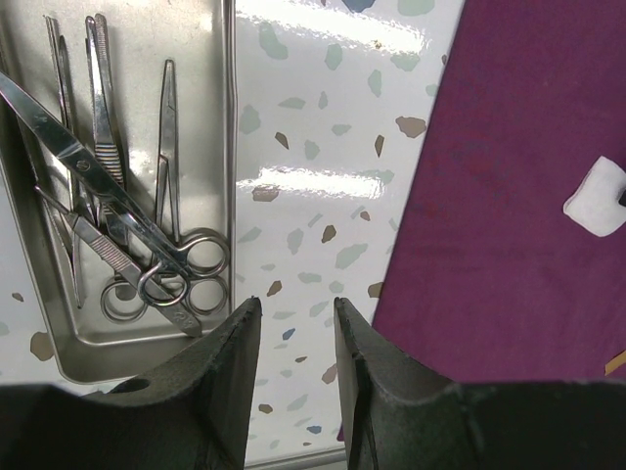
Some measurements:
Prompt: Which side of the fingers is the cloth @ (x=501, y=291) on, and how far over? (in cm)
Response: 15.8 to the right

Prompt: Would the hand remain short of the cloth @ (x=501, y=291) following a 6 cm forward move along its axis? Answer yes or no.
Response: Yes

